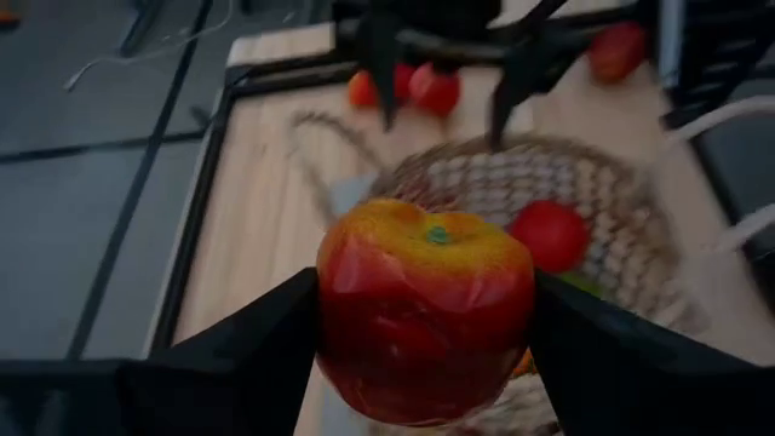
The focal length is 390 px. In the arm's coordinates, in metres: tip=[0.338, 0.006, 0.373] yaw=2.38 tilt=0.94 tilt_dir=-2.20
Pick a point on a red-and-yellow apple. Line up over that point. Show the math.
Red-and-yellow apple: at (423, 308)
Spot straight below the gripper: (427, 290)
Gap right in the picture ≈ 0.000 m
Gap up in the picture ≈ -0.015 m
Picture right, in the arm's axes = (cos(yaw), sin(yaw)) = (cos(2.38), sin(2.38)) = (-0.724, 0.690)
Picture up, in the arm's axes = (-sin(yaw), cos(yaw)) = (-0.690, -0.724)
Move = gap right × picture right + gap up × picture up = 0.000 × (-0.724, 0.690) + (-0.015) × (-0.690, -0.724) = (0.010, 0.011) m
Goal = tip + move = (0.338, 0.006) + (0.010, 0.011) = (0.348, 0.017) m
Distance to move = √(0.010² + 0.011²) = 0.015 m
Lined up to begin with (within 0.02 m)? 0.015 < 0.02, so yes
